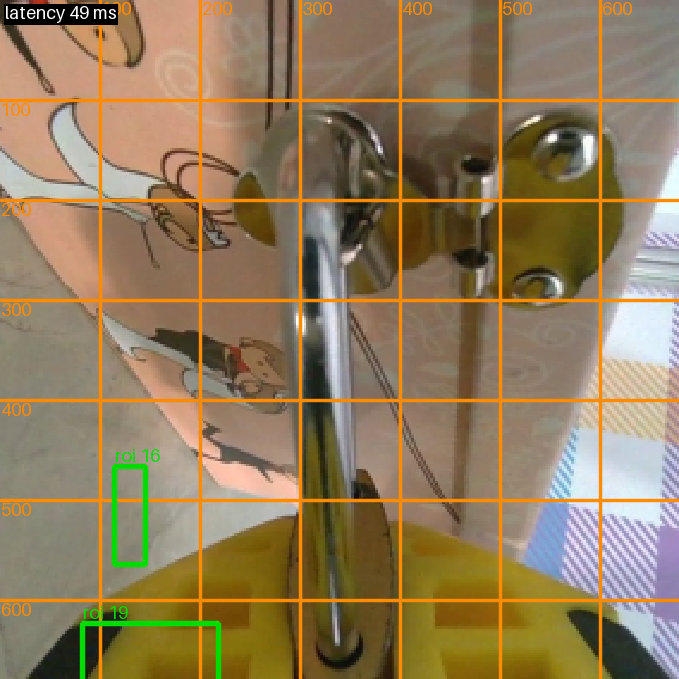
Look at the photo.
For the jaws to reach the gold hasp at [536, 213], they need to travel 2 cm right, 6 cm up and 1 cm back.
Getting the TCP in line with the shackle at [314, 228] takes 0 cm left and 6 cm up.
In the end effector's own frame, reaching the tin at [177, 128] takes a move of 2 cm left, 7 cm up and 0 cm forward.
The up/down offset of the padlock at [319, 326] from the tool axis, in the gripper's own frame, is 5 cm up.
